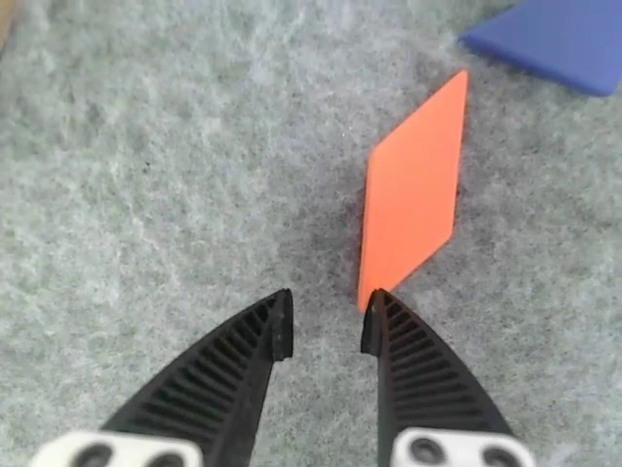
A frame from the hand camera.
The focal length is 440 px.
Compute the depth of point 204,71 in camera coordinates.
12.8 cm
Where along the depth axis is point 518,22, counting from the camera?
12.3 cm
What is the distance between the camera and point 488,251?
13.8 cm
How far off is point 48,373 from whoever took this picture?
13.8 cm
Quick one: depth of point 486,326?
14.1 cm
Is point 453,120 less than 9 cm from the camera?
No
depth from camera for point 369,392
14.1 cm
